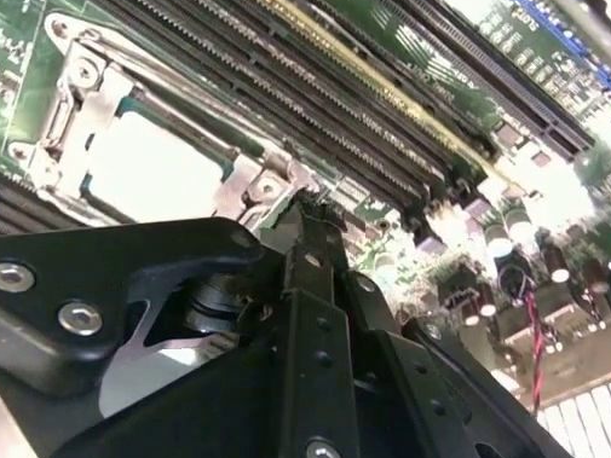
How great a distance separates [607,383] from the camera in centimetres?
16.8

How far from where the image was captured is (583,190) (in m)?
0.164

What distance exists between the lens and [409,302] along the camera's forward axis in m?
0.205

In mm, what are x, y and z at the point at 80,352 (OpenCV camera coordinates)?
(-31, 17, 64)

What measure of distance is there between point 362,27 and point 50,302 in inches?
4.37

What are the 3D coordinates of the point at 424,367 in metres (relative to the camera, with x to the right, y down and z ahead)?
(0.023, 0.027, 0.092)

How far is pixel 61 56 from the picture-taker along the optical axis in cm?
15.1

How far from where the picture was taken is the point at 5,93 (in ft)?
0.529

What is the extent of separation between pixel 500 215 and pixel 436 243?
0.030 metres

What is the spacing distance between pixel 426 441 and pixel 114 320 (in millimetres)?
51

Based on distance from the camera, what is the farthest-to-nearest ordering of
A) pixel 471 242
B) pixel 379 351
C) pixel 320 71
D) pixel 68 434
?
pixel 471 242 > pixel 320 71 > pixel 379 351 > pixel 68 434

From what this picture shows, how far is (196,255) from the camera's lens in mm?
96

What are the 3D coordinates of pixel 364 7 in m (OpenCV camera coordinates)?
(0.016, -0.061, 0.135)

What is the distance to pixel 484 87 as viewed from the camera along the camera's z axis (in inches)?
5.38

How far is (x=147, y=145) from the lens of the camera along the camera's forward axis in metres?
0.160

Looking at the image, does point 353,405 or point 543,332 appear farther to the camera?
point 543,332

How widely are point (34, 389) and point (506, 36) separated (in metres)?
0.140

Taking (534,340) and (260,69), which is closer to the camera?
(260,69)

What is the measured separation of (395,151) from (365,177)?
1.3 centimetres

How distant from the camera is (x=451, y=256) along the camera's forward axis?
0.187m

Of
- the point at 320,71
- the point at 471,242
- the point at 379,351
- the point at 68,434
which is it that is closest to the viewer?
the point at 68,434

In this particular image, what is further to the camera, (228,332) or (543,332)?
(543,332)

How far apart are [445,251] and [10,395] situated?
0.156 metres
